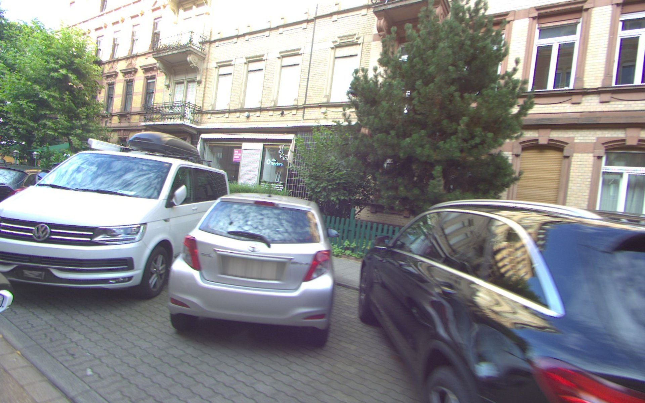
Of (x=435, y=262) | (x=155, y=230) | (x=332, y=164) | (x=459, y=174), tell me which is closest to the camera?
(x=435, y=262)

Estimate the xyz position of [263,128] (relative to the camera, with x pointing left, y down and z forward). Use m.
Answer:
(2.75, -3.62, 15.12)

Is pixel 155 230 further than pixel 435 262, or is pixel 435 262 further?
pixel 155 230

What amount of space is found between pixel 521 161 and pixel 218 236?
997 cm

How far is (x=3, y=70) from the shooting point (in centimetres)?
2001

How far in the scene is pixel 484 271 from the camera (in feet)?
8.17

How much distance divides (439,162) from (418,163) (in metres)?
0.48

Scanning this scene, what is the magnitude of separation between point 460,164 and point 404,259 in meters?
5.29

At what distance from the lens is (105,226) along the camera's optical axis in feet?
12.3

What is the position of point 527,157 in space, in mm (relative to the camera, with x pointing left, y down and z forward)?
(-6161, -1548, 10008)

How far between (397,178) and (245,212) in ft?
17.9

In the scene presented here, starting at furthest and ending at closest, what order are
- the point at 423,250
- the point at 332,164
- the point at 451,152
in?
the point at 332,164 > the point at 451,152 > the point at 423,250

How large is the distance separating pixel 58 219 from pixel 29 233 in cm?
29

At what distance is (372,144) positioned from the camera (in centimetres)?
859

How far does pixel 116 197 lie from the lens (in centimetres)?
421

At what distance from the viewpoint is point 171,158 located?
6.00m

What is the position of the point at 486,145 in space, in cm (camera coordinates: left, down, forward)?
(-349, -134, 712)

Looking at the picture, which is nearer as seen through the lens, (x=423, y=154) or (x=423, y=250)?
(x=423, y=250)

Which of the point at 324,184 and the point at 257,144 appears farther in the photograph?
the point at 257,144

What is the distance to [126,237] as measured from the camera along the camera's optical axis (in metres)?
3.81

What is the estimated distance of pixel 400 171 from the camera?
332 inches

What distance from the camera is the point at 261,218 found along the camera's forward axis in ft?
11.6

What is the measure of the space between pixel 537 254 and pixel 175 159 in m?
5.84
